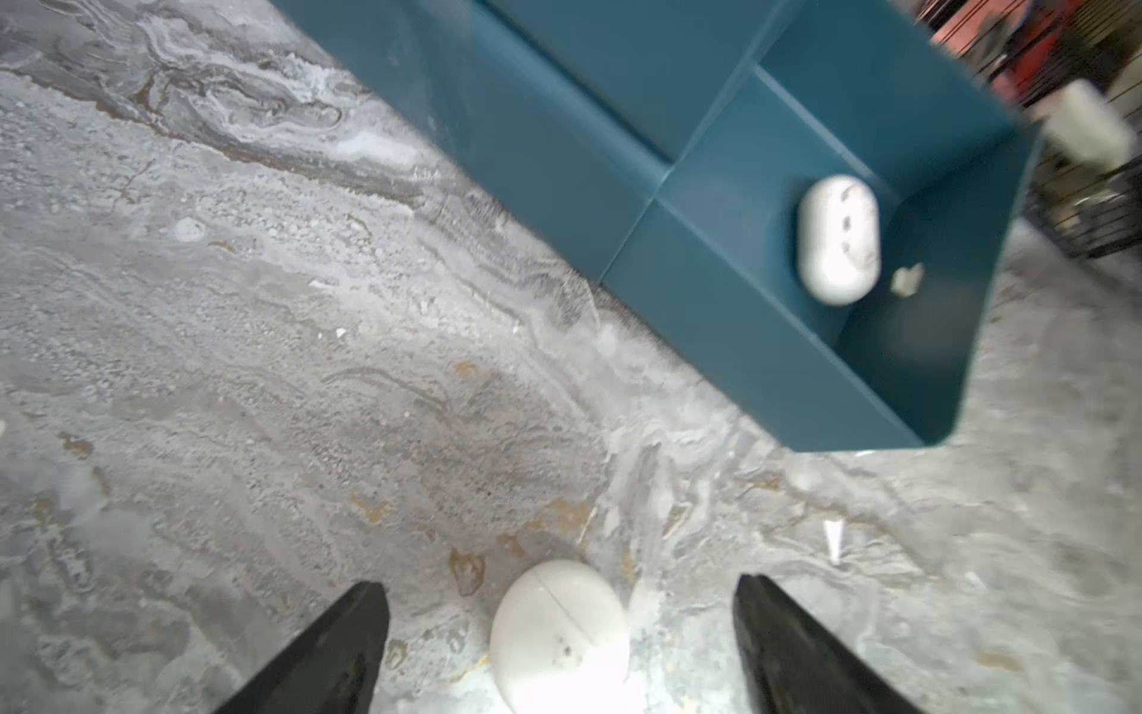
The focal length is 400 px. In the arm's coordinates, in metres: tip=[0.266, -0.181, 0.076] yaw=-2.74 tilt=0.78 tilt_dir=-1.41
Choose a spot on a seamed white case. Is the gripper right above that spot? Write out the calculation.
Seamed white case: at (559, 631)
Where the gripper would land: (523, 552)
Gap right in the picture ~ 0.011 m
Gap up in the picture ~ -0.021 m
Picture right, in the arm's axes = (cos(yaw), sin(yaw)) = (cos(-2.74), sin(-2.74)) = (-0.920, -0.391)
Picture up, in the arm's axes = (-sin(yaw), cos(yaw)) = (0.391, -0.920)
Move = gap right * picture right + gap up * picture up = 0.011 * (-0.920, -0.391) + (-0.021) * (0.391, -0.920) = (-0.018, 0.015) m
Target = tip + move = (0.266, -0.181) + (-0.018, 0.015) = (0.248, -0.166) m
Distance to move = sqrt((-0.018)**2 + 0.015**2) = 0.023 m
Lined up (within 0.02 m)? 0.023 >= 0.02, so no
